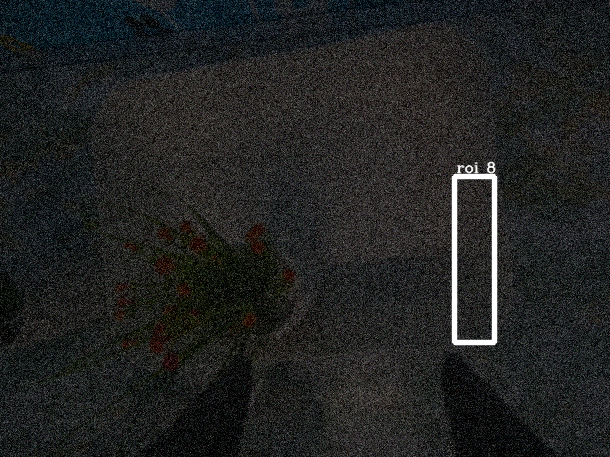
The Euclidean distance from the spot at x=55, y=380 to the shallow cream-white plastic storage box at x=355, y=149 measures four hundred fifty-eight millimetres.
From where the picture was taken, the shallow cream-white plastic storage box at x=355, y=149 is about two hundred eighty-seven millimetres away.
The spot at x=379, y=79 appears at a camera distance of two hundred seventy-four millimetres.
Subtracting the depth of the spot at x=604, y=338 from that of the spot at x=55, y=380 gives one hundred thirty-nine millimetres.
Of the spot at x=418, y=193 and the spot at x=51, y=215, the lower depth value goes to the spot at x=418, y=193.
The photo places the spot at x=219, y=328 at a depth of one hundred seventy-nine millimetres.
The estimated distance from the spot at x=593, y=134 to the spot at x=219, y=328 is four hundred two millimetres.
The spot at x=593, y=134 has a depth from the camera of two hundred thirty-four millimetres.
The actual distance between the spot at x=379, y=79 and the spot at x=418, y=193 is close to one hundred twenty-six millimetres.
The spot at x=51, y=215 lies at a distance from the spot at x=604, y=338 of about six hundred sixty millimetres.
